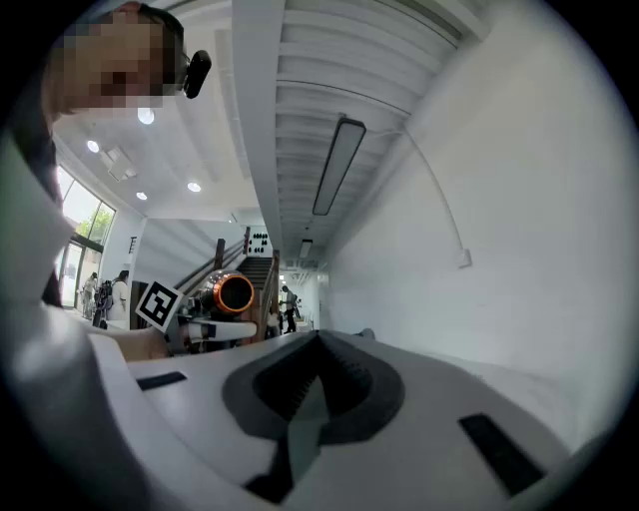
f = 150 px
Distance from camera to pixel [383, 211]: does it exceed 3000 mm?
no
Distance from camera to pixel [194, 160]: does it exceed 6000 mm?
no
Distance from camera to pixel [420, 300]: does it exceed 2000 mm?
no
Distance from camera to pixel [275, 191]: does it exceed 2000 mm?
no
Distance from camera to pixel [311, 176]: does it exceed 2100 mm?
no
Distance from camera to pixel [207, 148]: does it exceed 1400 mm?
yes
